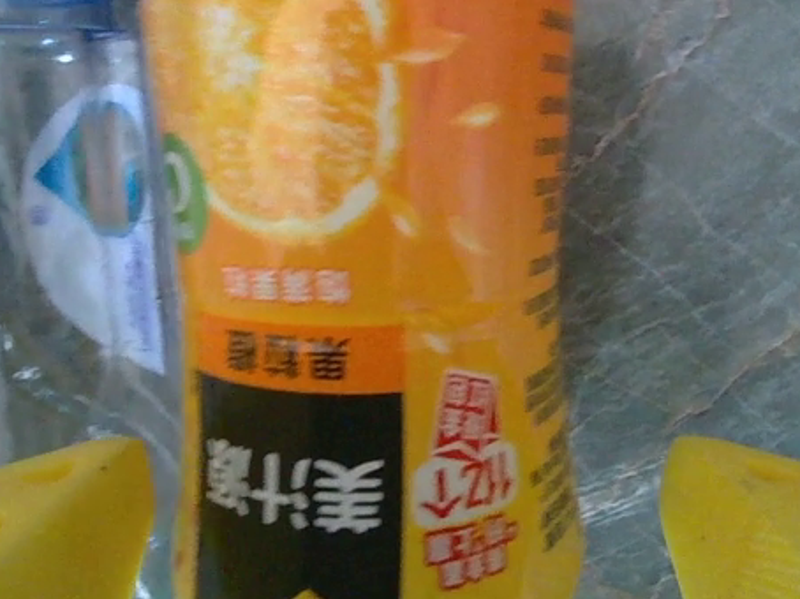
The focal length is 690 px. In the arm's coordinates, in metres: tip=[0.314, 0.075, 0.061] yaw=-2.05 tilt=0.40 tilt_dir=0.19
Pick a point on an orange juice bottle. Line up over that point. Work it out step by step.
Orange juice bottle: pixel (358, 2)
Going straight down, the gripper lands at: (406, 468)
Error right in the image ≈ -0.001 m
Error up in the image ≈ 0.059 m
Image right, in the arm's axes = (cos(yaw), sin(yaw)) = (cos(-2.05), sin(-2.05)) = (-0.461, -0.887)
Image up, in the arm's axes = (-sin(yaw), cos(yaw)) = (0.887, -0.461)
Move = error right · image right + error up · image up = -0.001 · (-0.461, -0.887) + 0.059 · (0.887, -0.461) = (0.053, -0.026) m
Target = tip + move = (0.314, 0.075) + (0.053, -0.026) = (0.367, 0.049) m
Length of the move = √(0.053² + (-0.026)²) = 0.059 m
Lined up before moving (within 0.02 m)? 0.059 ≥ 0.02, so no
